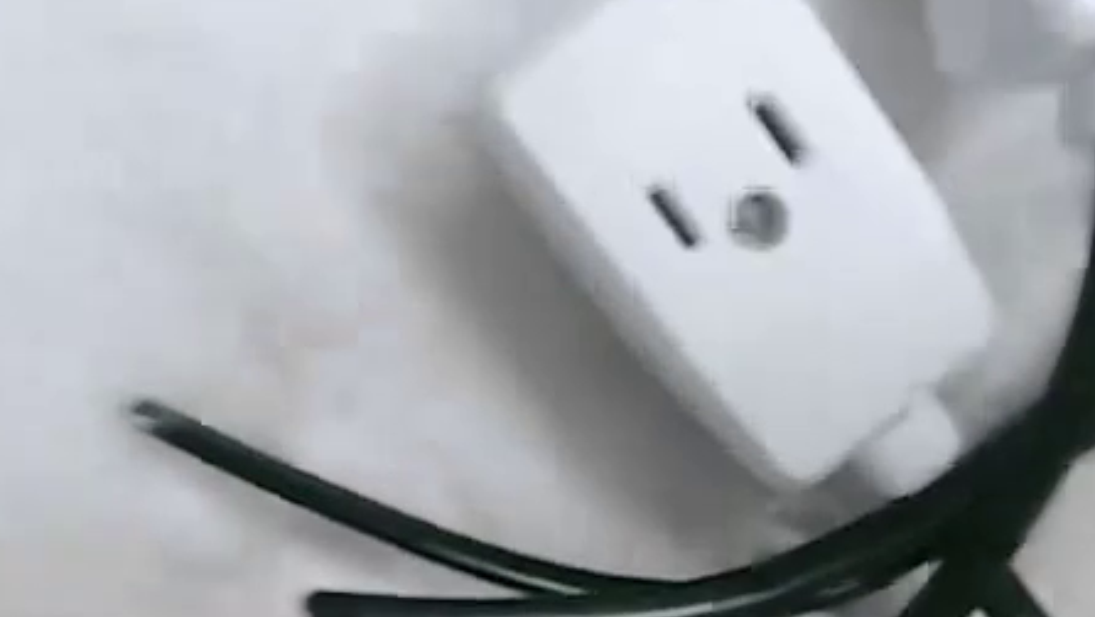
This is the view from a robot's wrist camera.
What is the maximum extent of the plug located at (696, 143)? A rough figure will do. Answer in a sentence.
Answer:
Tip to tip, the plug located at (696, 143) measures about 60 mm.
